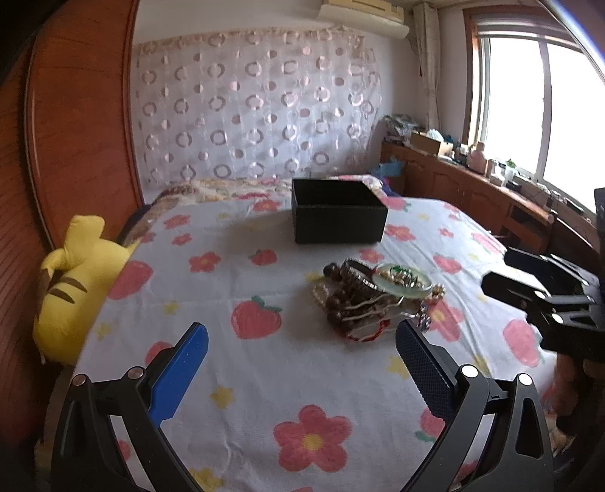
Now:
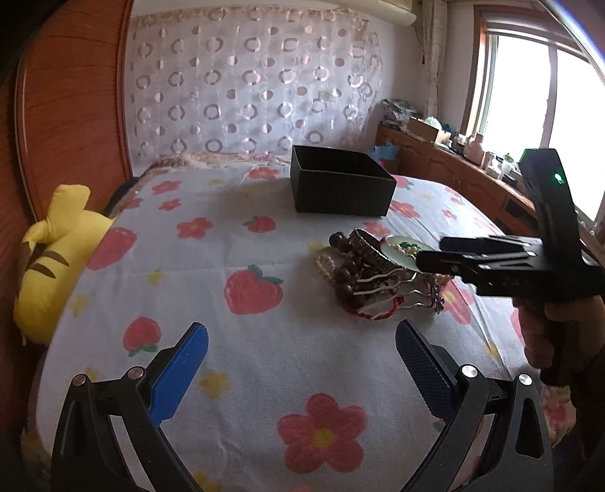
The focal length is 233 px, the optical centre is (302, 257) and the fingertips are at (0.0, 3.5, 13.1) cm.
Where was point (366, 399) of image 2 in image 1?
[351, 410]
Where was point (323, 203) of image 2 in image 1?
[319, 234]
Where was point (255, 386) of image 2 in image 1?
[255, 398]
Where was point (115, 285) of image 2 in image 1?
[136, 314]
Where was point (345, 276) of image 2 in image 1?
[335, 304]
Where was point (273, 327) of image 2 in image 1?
[272, 349]
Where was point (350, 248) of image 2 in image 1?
[341, 278]
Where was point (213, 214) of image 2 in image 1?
[221, 248]
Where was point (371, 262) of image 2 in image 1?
[359, 290]
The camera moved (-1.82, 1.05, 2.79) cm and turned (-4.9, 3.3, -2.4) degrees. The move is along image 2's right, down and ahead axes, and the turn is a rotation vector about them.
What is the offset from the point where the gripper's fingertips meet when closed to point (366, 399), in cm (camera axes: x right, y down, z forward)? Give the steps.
In image 1: (351, 410)
Lens distortion: large, but it mostly cancels out here
Corrected for the turn = (351, 410) rotated by (4.9, -3.3, 2.4) degrees = (329, 383)
Disparity in x = 329 - 366 = -37 px
Pixels from centre = 329 - 302 = 27 px
Depth = (focal length × move right - pixels from centre × move ahead) / disparity = (233 × (-1.82) - 27 × 2.79) / (-37) = (-424.06 - 75.33) / (-37) = -499.39 / (-37) = 13.5 cm
Right of the camera ≈ 4.5 cm
Down from the camera ≈ 9.8 cm
Offset = (right, down, depth) - fingertips = (4.5, 9.8, 13.5) - (0.0, 3.5, 13.1) = (4.5, 6.3, 0.4) cm
Between the fingers? no
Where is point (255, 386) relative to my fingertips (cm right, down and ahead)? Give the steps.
In image 1: (255, 398)
Lens distortion: too large to triangulate
Estimated depth ≈ 12.8 cm
Right of the camera ≈ -2.9 cm
Down from the camera ≈ 8.1 cm
Offset = (right, down, depth) - fingertips = (-2.9, 8.1, 12.8) - (0.0, 3.5, 13.1) = (-2.9, 4.6, -0.3) cm
Between the fingers? no
